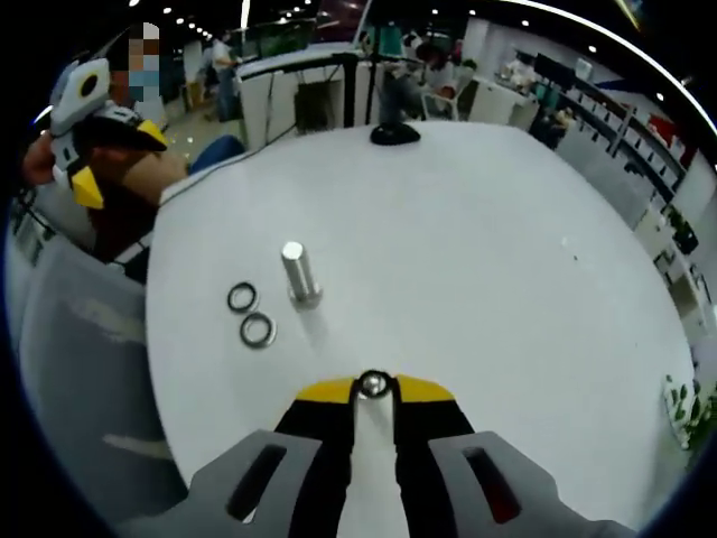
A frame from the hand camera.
How much distance separates the camera from the spot at x=215, y=443? Give it in cm. Answer in a sentence. That's 13.2 cm.
How much distance separates the camera from the spot at x=394, y=335? Give it in cm. Answer in a sentence. That's 20.4 cm.
How much distance separates the camera from the spot at x=493, y=230? Give it in cm. Answer in a sentence. That's 29.3 cm.
How much distance separates the camera from the spot at x=347, y=356? Give it in cm. Answer in a sentence. That's 19.1 cm.
How much distance separates the camera from the spot at x=492, y=112? Give it in cm. Answer in a sentence. That's 207.3 cm.
How much distance separates the camera from the spot at x=482, y=369? Give it in cm. Answer in a sentence. That's 18.8 cm.
